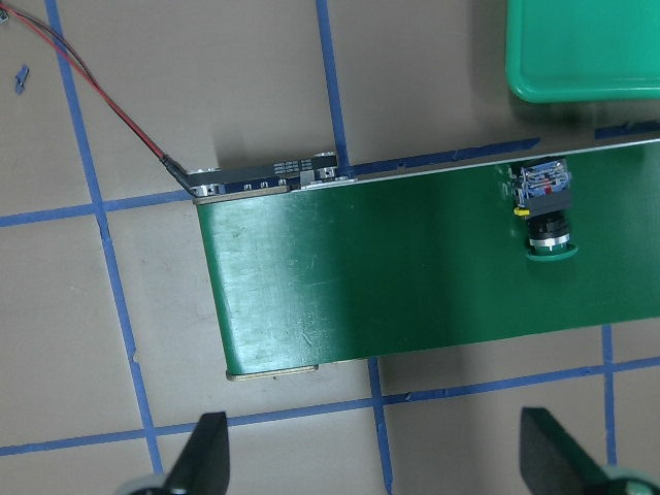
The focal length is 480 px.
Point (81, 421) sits 49.8 centimeters from the camera.
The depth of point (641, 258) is 40.0 centimeters.
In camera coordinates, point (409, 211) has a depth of 39.0 centimeters.
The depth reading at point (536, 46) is 43.4 centimeters.
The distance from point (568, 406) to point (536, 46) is 36.0 centimeters.
